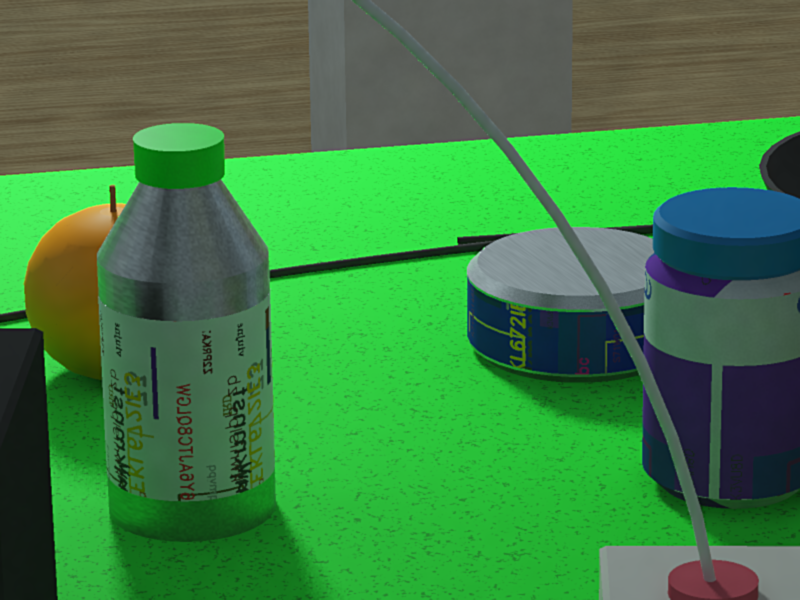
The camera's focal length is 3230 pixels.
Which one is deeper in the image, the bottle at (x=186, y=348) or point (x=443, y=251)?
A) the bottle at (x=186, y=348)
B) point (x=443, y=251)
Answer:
B)
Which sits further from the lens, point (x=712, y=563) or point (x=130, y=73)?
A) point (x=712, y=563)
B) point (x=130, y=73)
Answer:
B)
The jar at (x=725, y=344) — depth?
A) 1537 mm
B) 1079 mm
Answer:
B)
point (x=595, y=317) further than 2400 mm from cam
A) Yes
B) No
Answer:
B)
